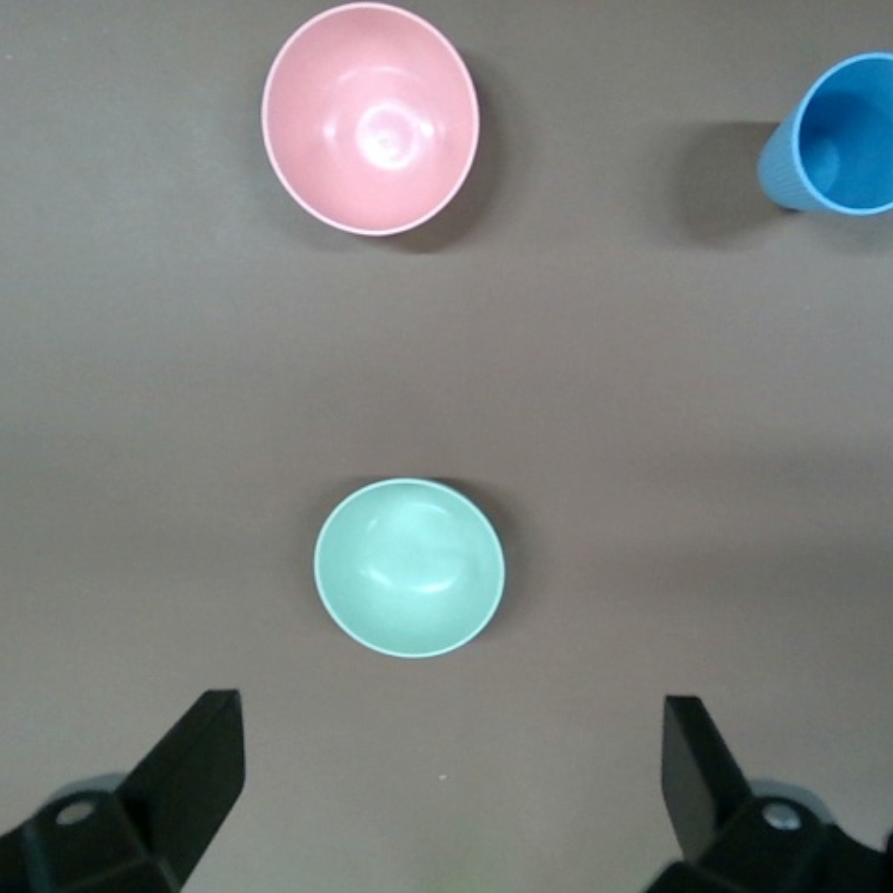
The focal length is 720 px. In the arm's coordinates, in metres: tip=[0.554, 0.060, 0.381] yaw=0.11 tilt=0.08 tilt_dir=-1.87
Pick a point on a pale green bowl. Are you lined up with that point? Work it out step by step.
Pale green bowl: pixel (410, 568)
Going straight down, the gripper lands at: (503, 431)
Offset right in the picture: about -0.074 m
Offset up in the picture: about -0.107 m
Picture right, in the arm's axes = (cos(yaw), sin(yaw)) = (cos(0.11), sin(0.11)) = (0.994, 0.110)
Picture up, in the arm's axes = (-sin(yaw), cos(yaw)) = (-0.110, 0.994)
Move = offset right * picture right + offset up * picture up = -0.074 * (0.994, 0.110) + (-0.107) * (-0.110, 0.994) = (-0.062, -0.114) m
New position = tip + move = (0.554, 0.060) + (-0.062, -0.114) = (0.492, -0.054) m
Length of the move = sqrt((-0.062)^2 + (-0.114)^2) = 0.130 m
Lined up (within 0.02 m)? 0.130 >= 0.02, so no
